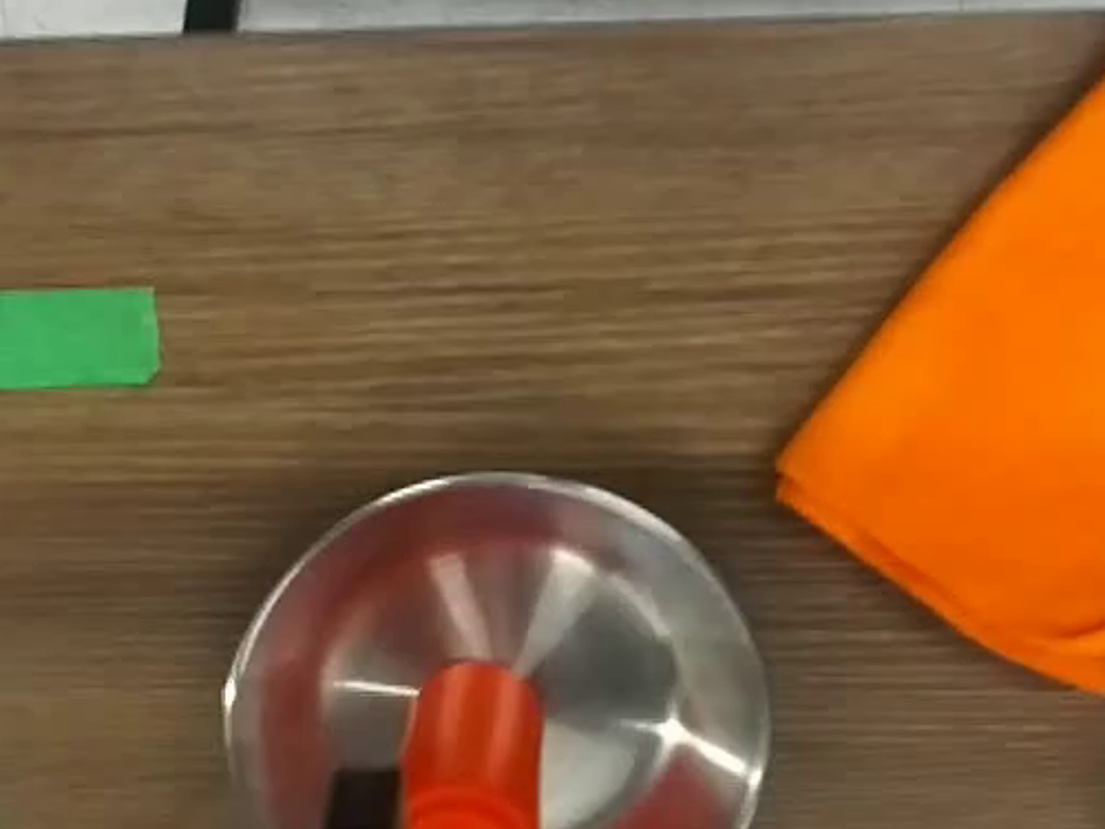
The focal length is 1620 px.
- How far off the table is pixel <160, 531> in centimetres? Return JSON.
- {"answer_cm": 0.0}
